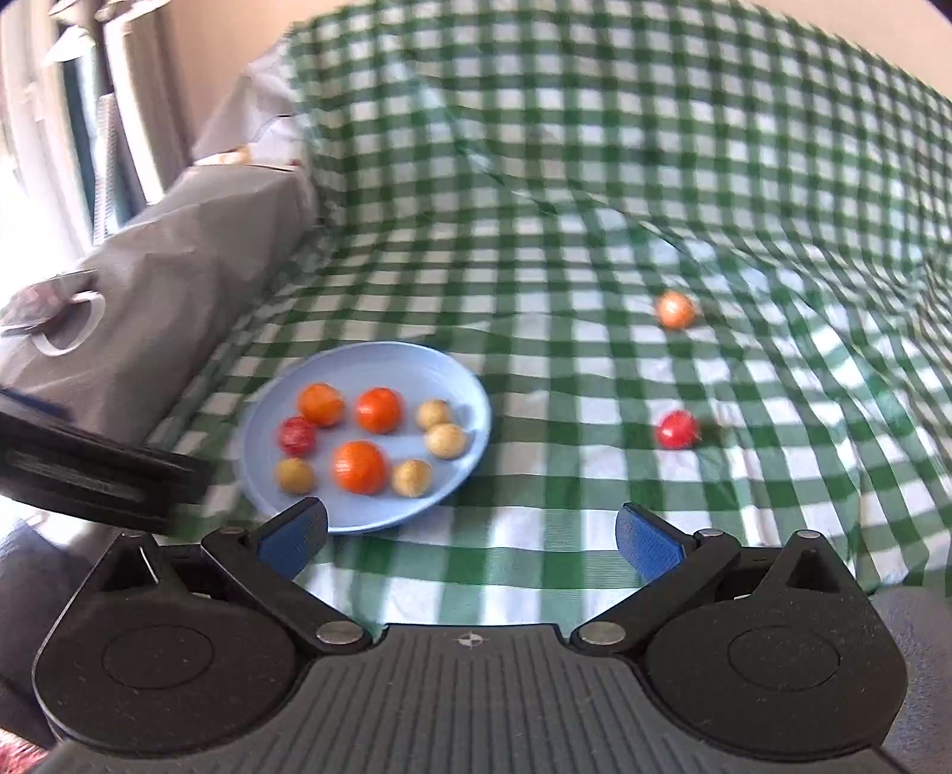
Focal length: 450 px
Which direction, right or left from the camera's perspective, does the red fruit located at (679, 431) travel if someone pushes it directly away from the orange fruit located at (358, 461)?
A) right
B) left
A
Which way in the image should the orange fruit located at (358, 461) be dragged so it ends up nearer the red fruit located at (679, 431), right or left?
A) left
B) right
B
